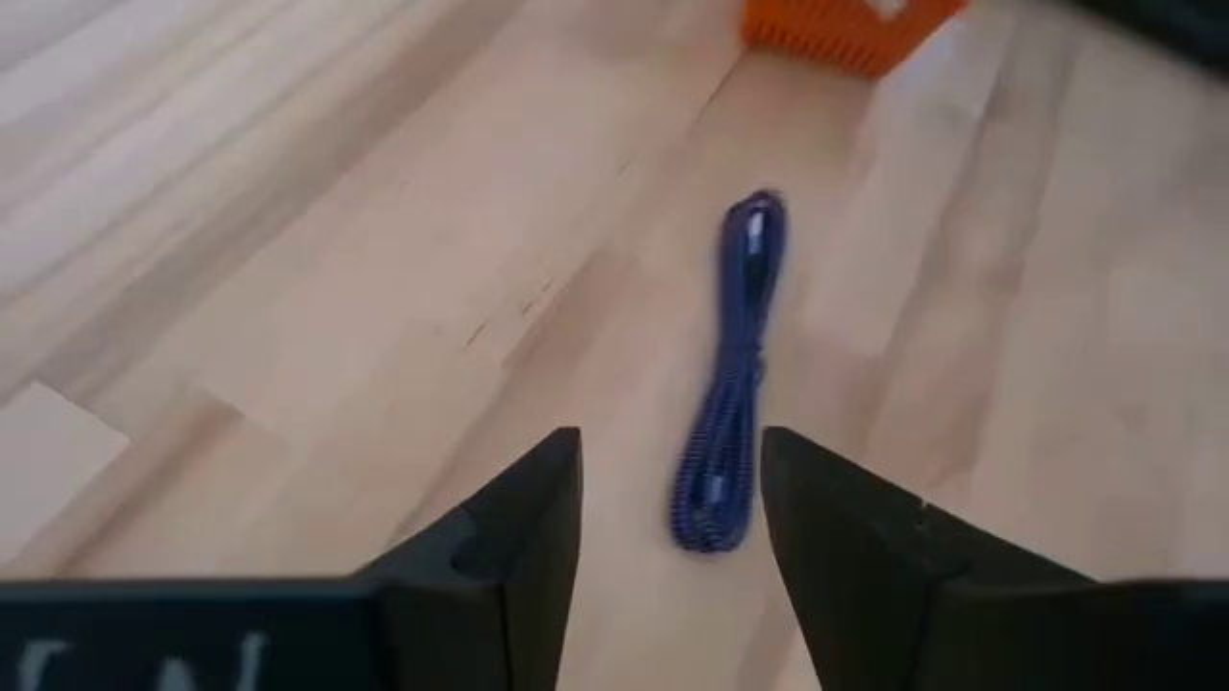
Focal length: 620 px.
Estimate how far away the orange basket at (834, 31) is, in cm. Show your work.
True span: about 9.4 cm
Edges: (746, 38), (924, 38)
Span in the image = 924 - 746 = 178 px
Distance from the camera = focal length * true span / span in the image = 620 * 9.4 / 178 = 32.7 cm
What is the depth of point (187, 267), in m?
0.241
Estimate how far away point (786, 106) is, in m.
0.341
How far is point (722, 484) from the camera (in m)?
0.231
